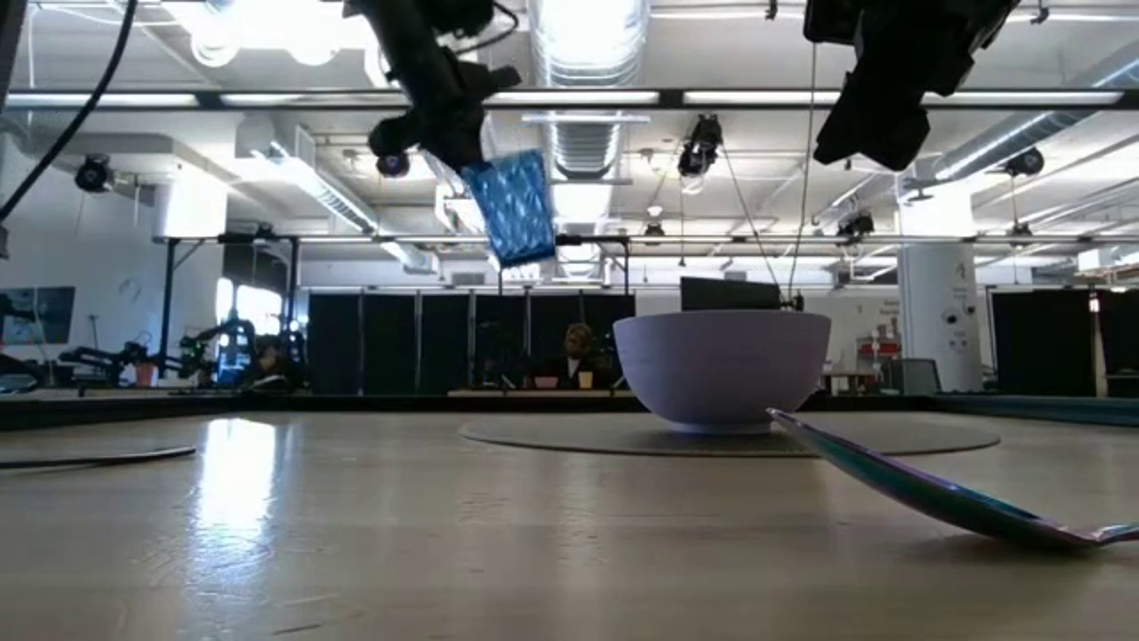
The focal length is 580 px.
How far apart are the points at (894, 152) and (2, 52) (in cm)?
65.3
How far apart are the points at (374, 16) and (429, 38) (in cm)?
5.4
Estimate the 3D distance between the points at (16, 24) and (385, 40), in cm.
27.6
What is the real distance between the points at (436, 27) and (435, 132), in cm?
11.5
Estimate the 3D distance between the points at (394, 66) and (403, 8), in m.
0.055
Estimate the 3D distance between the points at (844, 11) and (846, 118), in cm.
9.6
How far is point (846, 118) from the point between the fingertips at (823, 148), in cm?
2.1
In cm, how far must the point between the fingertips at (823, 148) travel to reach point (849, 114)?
2.3
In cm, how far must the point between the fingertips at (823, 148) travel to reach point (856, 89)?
3.7
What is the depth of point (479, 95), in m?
0.558
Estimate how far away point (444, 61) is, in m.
0.596
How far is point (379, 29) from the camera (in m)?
0.574
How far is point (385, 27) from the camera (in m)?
0.570
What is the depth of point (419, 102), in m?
0.597
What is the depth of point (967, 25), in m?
0.323
